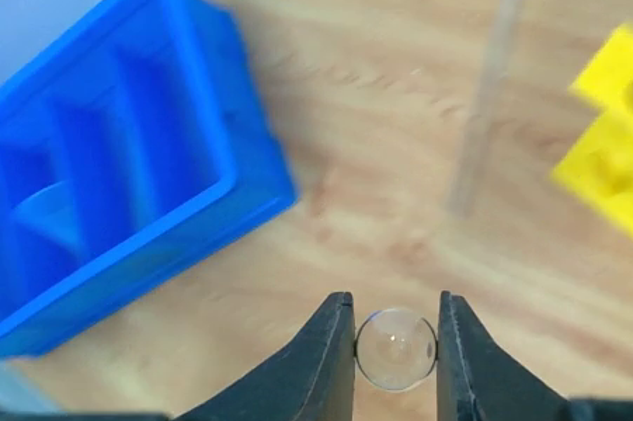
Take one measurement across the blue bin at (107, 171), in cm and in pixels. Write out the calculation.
Real size ≈ 20.8 cm
Edge pixels: (15, 75), (144, 292)
Apparent size = sqrt((144 - 15)^2 + (292 - 75)^2) = 252 px
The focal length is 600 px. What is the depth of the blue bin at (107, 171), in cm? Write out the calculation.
Distance from the camera = focal length * real size / apparent size = 600 * 20.8 / 252 = 49.5 cm
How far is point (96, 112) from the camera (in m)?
0.56
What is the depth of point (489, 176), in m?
0.41
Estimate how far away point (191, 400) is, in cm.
49.6
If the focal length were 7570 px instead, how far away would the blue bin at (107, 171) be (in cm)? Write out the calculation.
Distance from the camera = focal length * real size / apparent size = 7570 * 20.8 / 252 = 624.8 cm
